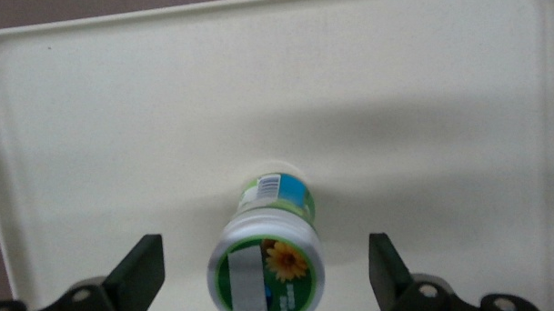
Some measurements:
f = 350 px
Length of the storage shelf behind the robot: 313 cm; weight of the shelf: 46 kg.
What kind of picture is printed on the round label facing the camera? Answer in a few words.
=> A yellow-orange flower
I need to know which of the point @ (266, 271) and the cream tray @ (377, 78) is closer to the gripper fingertips.
=> the point @ (266, 271)
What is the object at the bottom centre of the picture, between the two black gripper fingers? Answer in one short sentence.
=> It is a small plastic container with a white lid.
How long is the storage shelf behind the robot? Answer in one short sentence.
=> The storage shelf is 313 cm long.
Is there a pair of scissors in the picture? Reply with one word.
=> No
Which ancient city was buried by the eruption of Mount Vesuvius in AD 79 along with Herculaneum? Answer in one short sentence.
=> Pompeii was buried along with Herculaneum.
